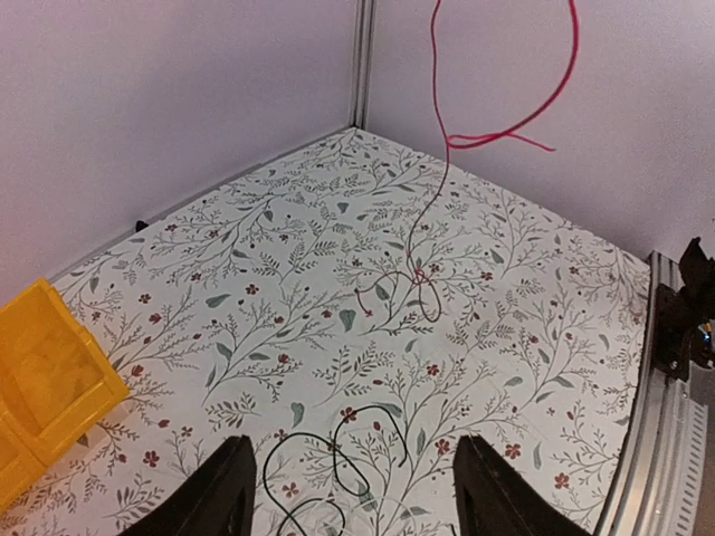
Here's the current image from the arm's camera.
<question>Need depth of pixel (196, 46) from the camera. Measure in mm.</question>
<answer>Roughly 486 mm.</answer>
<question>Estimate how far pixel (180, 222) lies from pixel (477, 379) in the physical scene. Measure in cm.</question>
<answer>Roughly 47.5 cm.</answer>
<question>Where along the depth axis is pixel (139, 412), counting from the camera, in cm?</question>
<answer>Roughly 32.3 cm.</answer>
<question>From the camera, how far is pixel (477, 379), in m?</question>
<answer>Roughly 0.386 m.</answer>
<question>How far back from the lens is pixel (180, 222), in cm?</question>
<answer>Roughly 54.9 cm.</answer>
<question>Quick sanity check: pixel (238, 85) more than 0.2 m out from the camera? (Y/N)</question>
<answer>Y.</answer>
